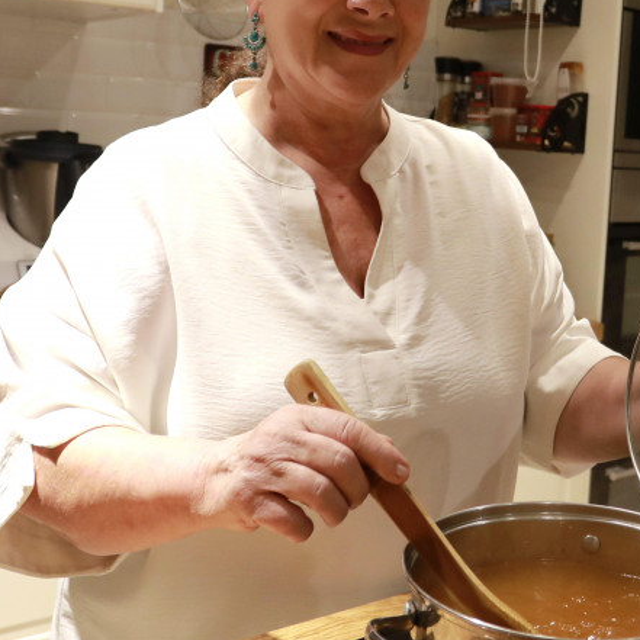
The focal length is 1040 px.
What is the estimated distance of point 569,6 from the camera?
2656mm

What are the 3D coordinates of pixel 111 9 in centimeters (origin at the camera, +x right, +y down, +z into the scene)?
(-46, -68, 227)

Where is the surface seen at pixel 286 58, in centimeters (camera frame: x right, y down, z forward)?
(-4, -29, 112)

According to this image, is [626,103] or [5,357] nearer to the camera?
[5,357]

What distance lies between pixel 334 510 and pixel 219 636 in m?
0.40

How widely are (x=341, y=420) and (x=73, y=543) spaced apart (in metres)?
0.36

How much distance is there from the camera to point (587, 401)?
1.21 meters

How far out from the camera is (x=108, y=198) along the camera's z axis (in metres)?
1.05

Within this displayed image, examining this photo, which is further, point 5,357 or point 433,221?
point 433,221

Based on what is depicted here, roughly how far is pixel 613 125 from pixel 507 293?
1.61 m

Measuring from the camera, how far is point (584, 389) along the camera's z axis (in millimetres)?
1209

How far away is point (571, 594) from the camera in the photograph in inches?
30.2

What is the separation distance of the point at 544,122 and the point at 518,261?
1651 millimetres

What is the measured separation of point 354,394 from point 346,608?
8.1 inches

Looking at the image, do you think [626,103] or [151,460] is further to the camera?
[626,103]

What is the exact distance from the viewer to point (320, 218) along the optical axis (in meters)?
1.10

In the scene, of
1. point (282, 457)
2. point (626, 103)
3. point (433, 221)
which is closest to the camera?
point (282, 457)

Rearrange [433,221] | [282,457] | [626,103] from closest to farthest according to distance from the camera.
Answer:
1. [282,457]
2. [433,221]
3. [626,103]

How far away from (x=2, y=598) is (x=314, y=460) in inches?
57.6

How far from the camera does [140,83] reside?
2.56 meters

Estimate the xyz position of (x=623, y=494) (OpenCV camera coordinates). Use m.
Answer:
(0.81, 0.46, 2.79)

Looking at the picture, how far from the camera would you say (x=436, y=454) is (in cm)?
113

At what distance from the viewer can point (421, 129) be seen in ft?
4.17
